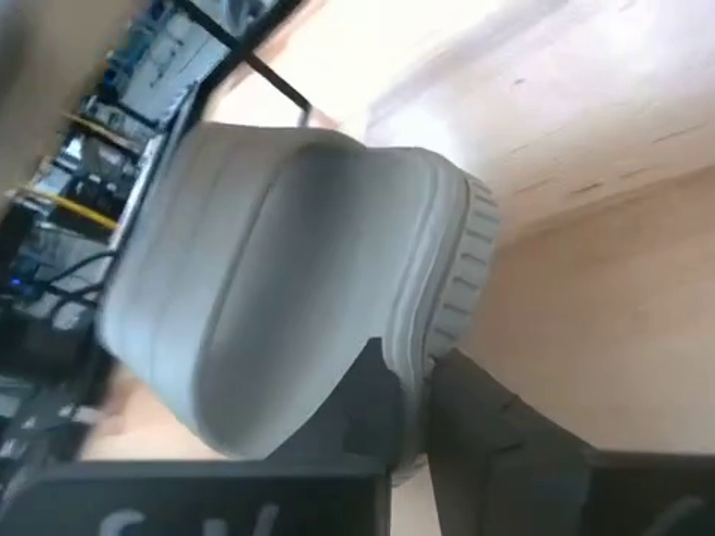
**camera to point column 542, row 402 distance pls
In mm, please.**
139mm

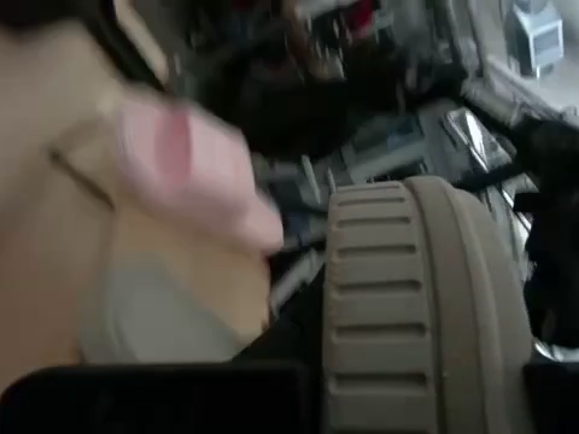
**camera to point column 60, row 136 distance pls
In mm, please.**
485mm

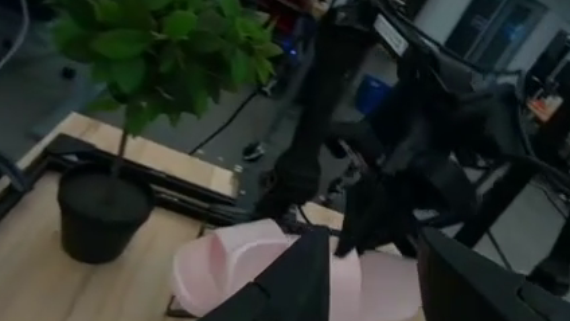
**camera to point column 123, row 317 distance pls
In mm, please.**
575mm

